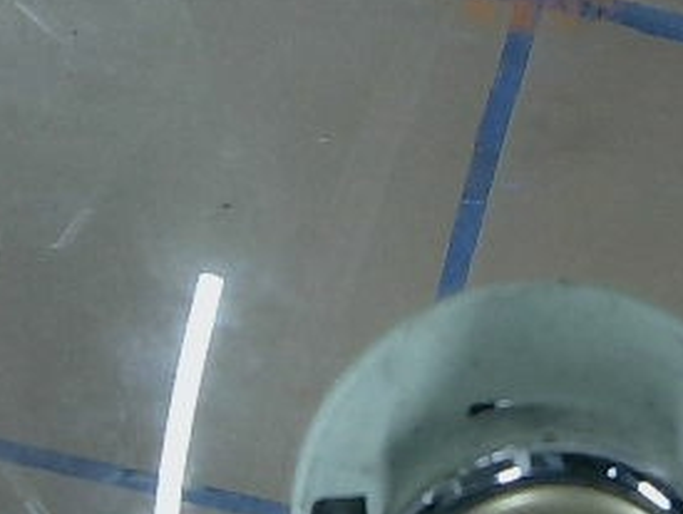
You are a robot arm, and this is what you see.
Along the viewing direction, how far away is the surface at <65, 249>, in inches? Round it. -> Depth: 16 inches.
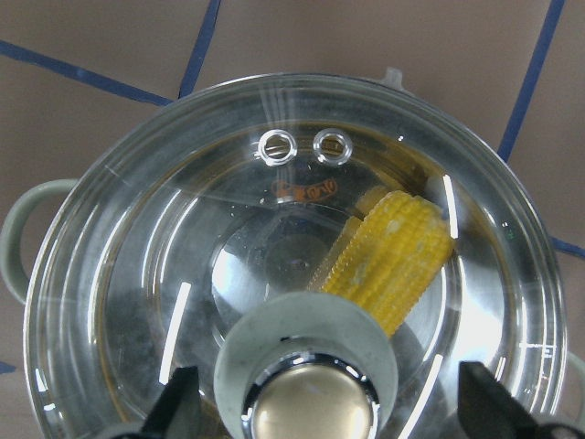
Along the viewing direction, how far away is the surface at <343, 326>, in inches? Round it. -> Depth: 6 inches.
